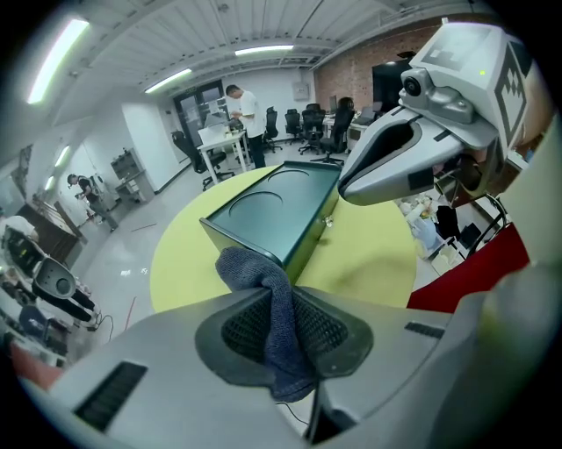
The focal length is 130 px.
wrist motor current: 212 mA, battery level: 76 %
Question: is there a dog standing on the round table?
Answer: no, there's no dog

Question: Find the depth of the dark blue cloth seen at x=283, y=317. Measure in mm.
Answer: 87 mm.

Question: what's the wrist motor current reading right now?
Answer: the wrist motor current is 212 mA.

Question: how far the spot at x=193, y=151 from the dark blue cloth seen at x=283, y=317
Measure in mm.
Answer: 2560 mm.

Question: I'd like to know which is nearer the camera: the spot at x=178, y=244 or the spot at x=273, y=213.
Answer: The spot at x=273, y=213.

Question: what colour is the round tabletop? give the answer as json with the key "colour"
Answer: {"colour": "yellow"}

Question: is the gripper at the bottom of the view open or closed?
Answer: closed on something

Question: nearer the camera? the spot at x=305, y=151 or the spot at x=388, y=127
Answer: The spot at x=388, y=127.

